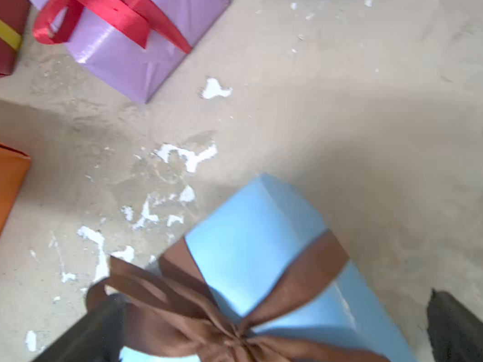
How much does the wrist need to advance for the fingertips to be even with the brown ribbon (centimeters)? 3.3 cm
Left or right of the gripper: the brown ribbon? Left
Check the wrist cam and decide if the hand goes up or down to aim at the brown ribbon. Down
